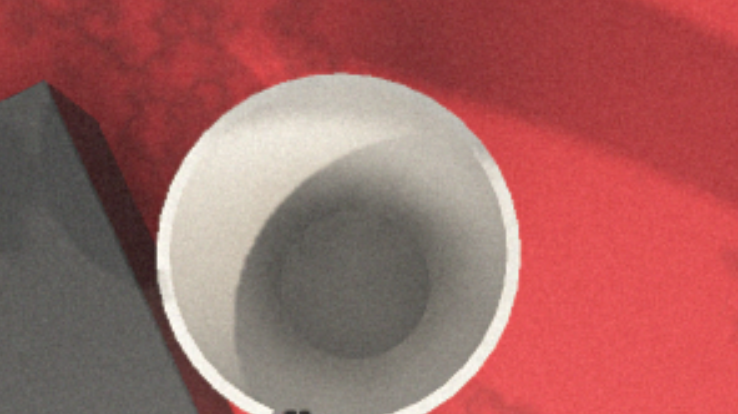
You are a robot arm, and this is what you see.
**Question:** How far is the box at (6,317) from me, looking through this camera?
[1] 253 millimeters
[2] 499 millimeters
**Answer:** [1] 253 millimeters

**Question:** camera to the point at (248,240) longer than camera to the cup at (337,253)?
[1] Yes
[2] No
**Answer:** [2] No

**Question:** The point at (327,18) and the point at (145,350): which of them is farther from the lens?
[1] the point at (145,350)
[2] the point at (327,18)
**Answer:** [2] the point at (327,18)

